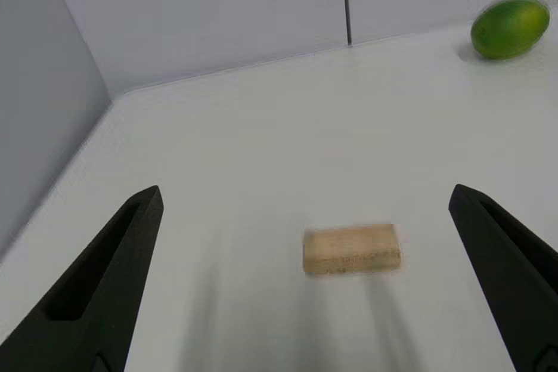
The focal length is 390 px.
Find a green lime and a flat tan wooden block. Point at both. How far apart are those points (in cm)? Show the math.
Green lime: at (510, 19), depth: about 41.8 cm
Flat tan wooden block: at (351, 248), depth: about 24.7 cm
Gap across the image: about 31.4 cm
Depth gap = 41.8 - 24.7 = 17.1 cm
Distance = sqrt(gap across the image^2 + depth gap^2) = sqrt(31.4^2 + 17.1^2) = 35.8 cm
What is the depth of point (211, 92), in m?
0.552
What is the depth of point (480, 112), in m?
0.376
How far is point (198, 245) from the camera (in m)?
0.301
